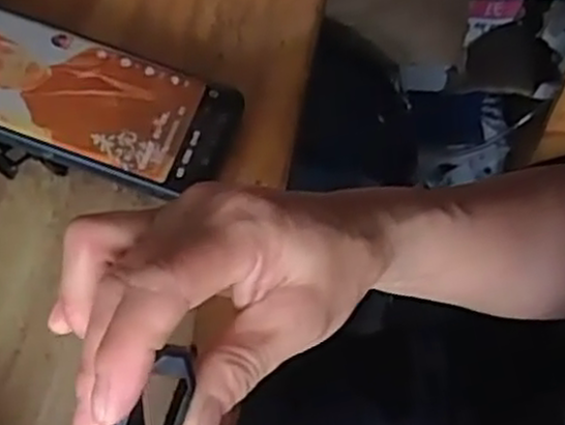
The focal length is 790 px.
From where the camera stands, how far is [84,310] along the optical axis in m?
0.250

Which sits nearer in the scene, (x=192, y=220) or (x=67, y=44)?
(x=192, y=220)

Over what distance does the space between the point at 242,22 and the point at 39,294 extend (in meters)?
0.219

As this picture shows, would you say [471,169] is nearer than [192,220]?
No

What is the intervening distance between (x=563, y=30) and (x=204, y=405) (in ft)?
3.027

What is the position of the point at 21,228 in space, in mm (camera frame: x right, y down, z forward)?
(-129, 8, 384)

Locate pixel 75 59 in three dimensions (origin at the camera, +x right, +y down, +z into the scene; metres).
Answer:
(-0.109, -0.080, 0.416)

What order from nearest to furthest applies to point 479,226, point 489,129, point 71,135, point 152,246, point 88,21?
point 152,246 → point 479,226 → point 71,135 → point 88,21 → point 489,129

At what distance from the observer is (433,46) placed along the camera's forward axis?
778 millimetres

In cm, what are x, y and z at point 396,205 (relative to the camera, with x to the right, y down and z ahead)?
(4.4, -0.2, 31.3)

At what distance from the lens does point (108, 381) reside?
0.715 ft

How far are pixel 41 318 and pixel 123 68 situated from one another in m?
0.143

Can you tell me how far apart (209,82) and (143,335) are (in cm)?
23.4

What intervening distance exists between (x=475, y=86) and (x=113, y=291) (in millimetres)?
907

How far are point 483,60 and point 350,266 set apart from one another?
840 millimetres

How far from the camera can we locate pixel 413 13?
74.5 cm

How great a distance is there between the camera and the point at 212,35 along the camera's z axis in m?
0.479

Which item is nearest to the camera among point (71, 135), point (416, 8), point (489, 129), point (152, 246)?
point (152, 246)

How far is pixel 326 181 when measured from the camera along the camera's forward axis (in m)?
0.660

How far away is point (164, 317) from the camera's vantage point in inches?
8.81

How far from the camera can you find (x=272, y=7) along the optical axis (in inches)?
19.75

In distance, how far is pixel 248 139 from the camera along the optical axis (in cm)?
41.8

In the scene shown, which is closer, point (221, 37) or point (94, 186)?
point (94, 186)
